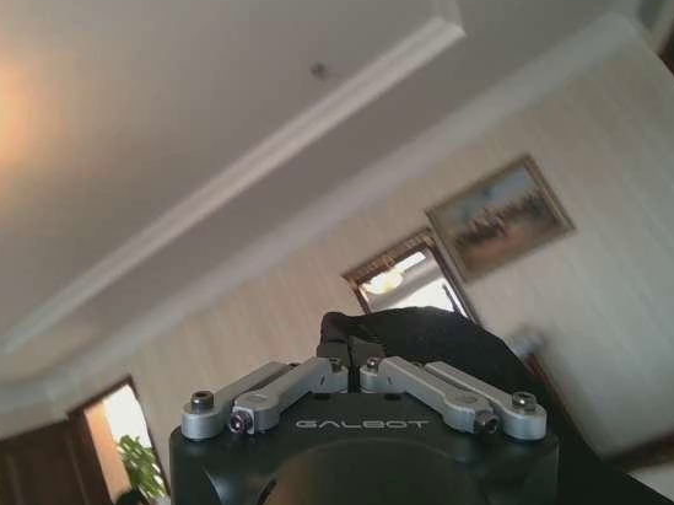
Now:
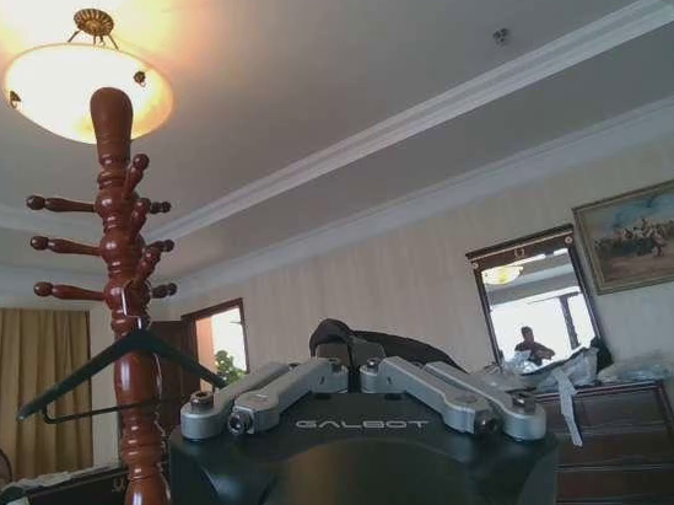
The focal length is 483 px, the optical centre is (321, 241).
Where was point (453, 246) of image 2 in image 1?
[329, 270]
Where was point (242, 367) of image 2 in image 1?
[148, 446]
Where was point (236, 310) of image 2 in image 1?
[127, 388]
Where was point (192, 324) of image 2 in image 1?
[81, 419]
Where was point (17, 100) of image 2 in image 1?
out of view
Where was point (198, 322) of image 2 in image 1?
[88, 414]
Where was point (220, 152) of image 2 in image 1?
[62, 234]
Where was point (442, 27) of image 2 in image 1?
[260, 72]
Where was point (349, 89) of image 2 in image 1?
[184, 145]
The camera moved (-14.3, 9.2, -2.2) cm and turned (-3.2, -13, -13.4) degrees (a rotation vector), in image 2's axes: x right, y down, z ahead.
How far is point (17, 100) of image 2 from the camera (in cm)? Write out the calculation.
Same point in image 1: out of view, so can't triangulate
Depth by eye: about 167.0 cm
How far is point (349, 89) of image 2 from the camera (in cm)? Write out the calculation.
Same point in image 1: (184, 145)
Lens distortion: small
With the camera's turn undone = (184, 145) rotated by (3.2, 13, 13.4) degrees = (323, 104)
Disparity in x = 323 - 349 = -26 px
Pixels from centre = 323 - 321 = 2 px
Depth = (focal length * move right - pixels from centre * move ahead) / disparity = (483 * (-14.3) - 2 * (-2.2)) / (-26) = (-6906.9 - (-4.4)) / (-26) = -6902.5 / (-26) = 265.5 cm
